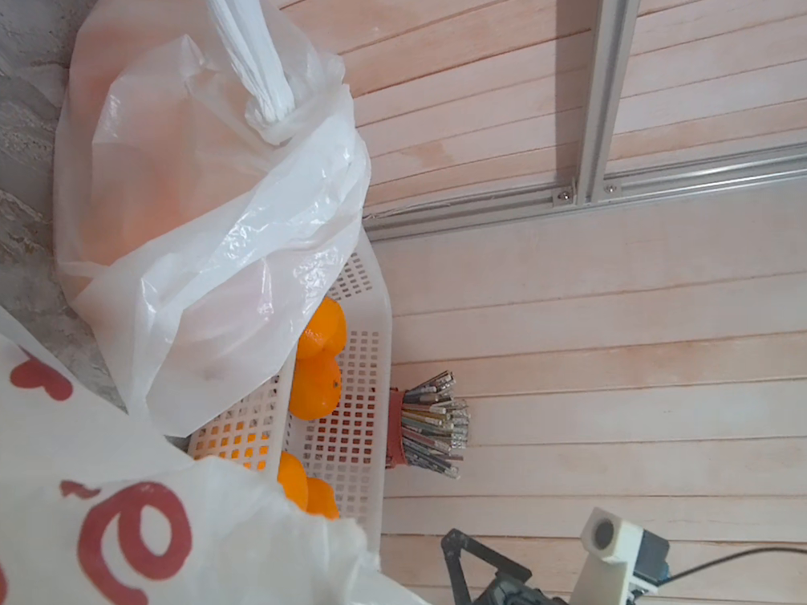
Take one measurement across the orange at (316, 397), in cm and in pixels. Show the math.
Actual span ~ 6.2 cm
Opposite edges: (316, 357), (316, 419)
Apparent span = 419 - 357 = 62 px
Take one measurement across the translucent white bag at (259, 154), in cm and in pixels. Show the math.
Actual span ~ 19.8 cm
Opposite edges: (63, 113), (368, 178)
Apparent span = sqrt((368 - 63)**2 + (178 - 113)**2) = 312 px
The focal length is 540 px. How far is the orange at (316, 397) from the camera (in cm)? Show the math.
Distance from the camera = focal length * actual span / apparent span = 540 * 6.2 / 62 = 54.0 cm
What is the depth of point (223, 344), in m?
0.323
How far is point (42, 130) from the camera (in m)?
0.334
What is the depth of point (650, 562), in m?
0.363
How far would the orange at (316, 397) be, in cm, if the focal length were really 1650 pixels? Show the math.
Distance from the camera = focal length * actual span / apparent span = 1650 * 6.2 / 62 = 165.0 cm
